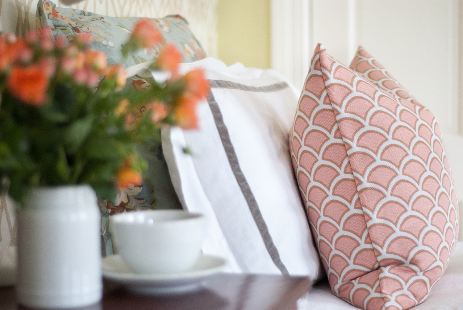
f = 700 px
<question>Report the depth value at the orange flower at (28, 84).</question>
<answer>70.6 centimetres</answer>
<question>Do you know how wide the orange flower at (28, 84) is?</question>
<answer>4.5 centimetres</answer>
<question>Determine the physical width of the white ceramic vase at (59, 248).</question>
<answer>9.7 centimetres</answer>
